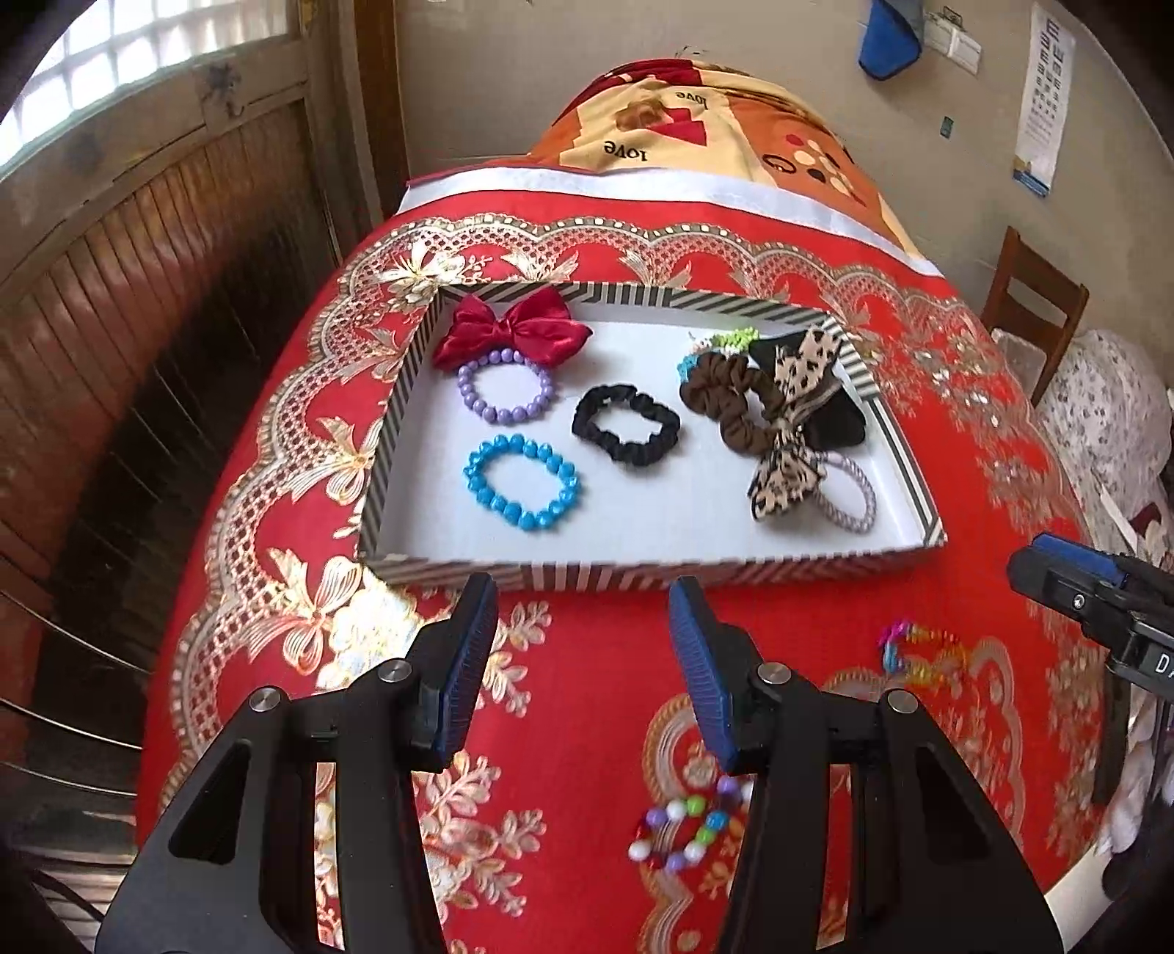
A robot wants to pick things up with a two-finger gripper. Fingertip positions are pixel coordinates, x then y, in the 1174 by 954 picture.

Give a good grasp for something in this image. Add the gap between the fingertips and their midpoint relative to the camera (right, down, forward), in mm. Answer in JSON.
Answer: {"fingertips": [[558, 415], [692, 442]], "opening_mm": 86, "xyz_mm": [28, -33, 280]}

